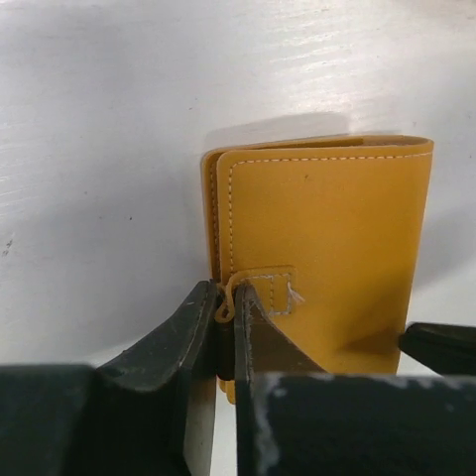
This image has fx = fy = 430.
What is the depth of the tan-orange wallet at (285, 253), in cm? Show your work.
Real size ~ 7.4 cm
Edges: (209, 253), (416, 253)
Size in pixels = 416 - 209 = 207 px
Depth = focal length * real size / size in pixels = 430 * 7.4 / 207 = 15.4 cm
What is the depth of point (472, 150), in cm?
19.1
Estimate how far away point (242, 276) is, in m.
0.15
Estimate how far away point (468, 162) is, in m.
0.19
